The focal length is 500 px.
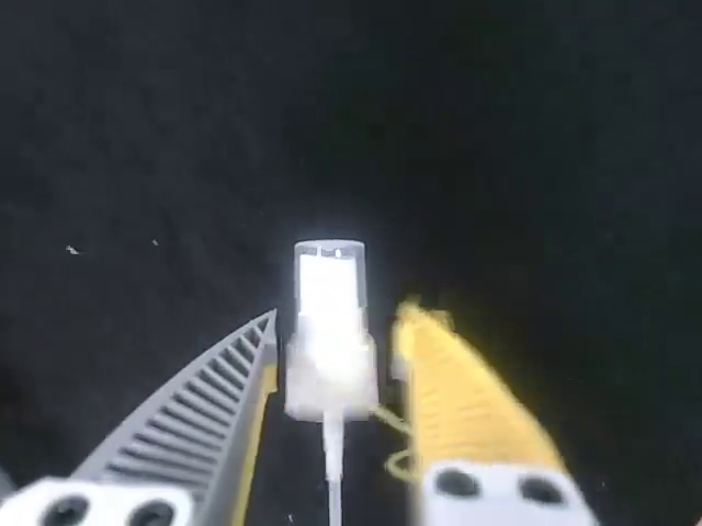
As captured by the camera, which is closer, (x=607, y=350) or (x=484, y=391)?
(x=484, y=391)

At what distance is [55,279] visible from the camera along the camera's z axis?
0.178 meters

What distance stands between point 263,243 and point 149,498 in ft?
0.378

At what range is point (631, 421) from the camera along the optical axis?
0.185 m

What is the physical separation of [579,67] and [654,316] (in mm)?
96

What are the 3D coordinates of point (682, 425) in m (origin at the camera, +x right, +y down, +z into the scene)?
(0.129, 0.064, 0.186)

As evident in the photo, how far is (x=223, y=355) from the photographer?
11.1 cm

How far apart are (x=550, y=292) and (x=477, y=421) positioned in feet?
0.348

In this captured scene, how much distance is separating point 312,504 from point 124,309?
0.097 metres

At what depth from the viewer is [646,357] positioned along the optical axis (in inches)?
7.29

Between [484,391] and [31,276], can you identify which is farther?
[31,276]

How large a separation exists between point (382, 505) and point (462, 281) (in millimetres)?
86

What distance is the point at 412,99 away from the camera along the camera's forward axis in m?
0.182

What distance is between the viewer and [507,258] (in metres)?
0.183

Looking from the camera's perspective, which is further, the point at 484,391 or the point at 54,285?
the point at 54,285

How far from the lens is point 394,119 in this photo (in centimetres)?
18.2

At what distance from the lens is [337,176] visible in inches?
7.13

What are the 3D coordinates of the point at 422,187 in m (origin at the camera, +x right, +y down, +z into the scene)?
(0.031, -0.025, 0.182)

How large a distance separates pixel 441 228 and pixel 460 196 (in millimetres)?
13

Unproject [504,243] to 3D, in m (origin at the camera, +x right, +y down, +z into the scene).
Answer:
(0.061, -0.004, 0.183)

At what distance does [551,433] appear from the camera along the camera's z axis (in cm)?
18.5
